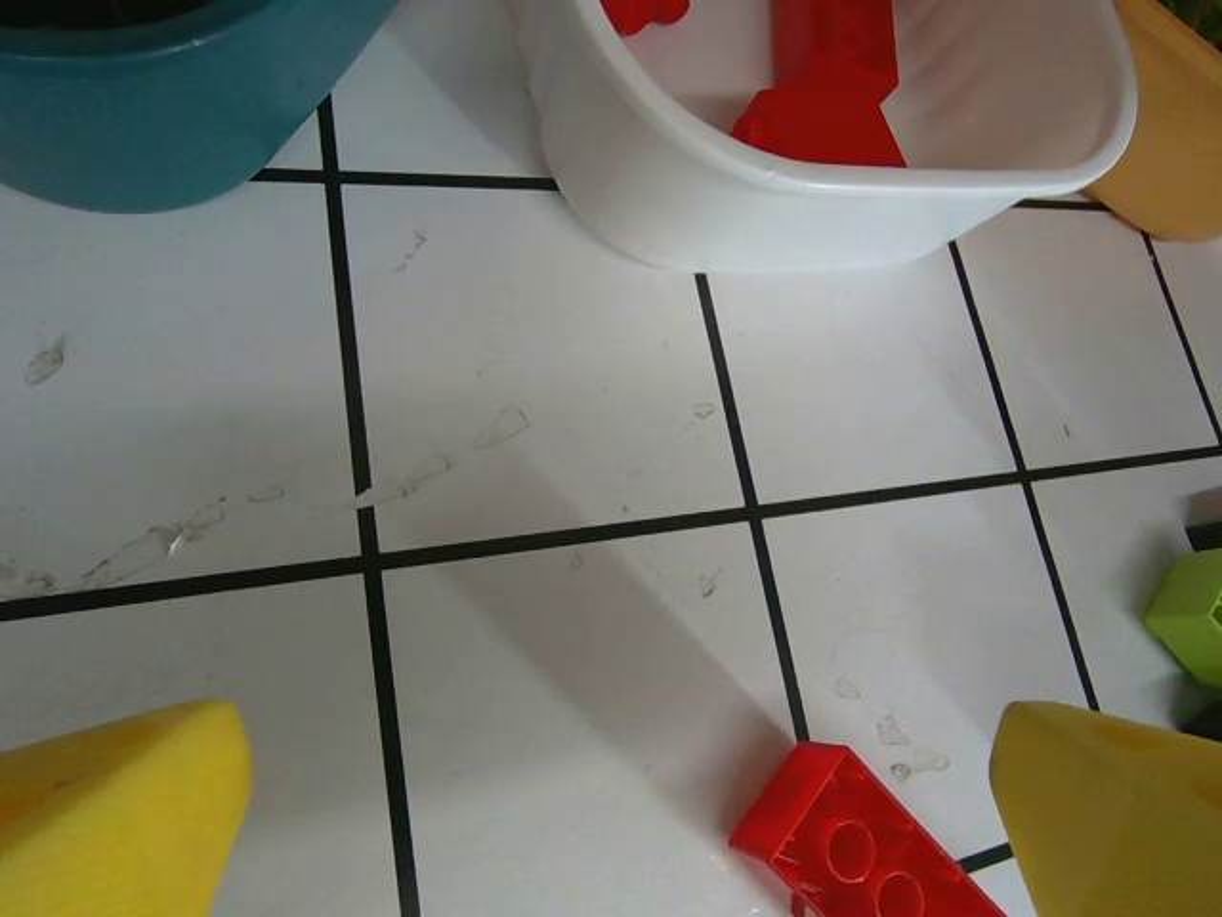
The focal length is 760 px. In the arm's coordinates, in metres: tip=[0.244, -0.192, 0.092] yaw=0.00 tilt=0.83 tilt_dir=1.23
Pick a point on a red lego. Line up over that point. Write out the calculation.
Red lego: at (863, 845)
Where the gripper would land: (488, 722)
Gap right in the image ≈ 0.081 m
Gap up in the image ≈ -0.027 m
Image right, in the arm's axes = (cos(yaw), sin(yaw)) = (cos(0.00), sin(0.00)) = (1.000, 0.000)
Image up, in the arm's axes = (-sin(yaw), cos(yaw)) = (0.000, 1.000)
Move = gap right × image right + gap up × image up = 0.081 × (1.000, 0.000) + (-0.027) × (0.000, 1.000) = (0.081, -0.027) m
Goal = tip + move = (0.244, -0.192) + (0.081, -0.027) = (0.325, -0.219) m
Distance to move = √(0.081² + (-0.027)²) = 0.085 m
Lined up already (within 0.02 m)? 0.085 ≥ 0.02, so no
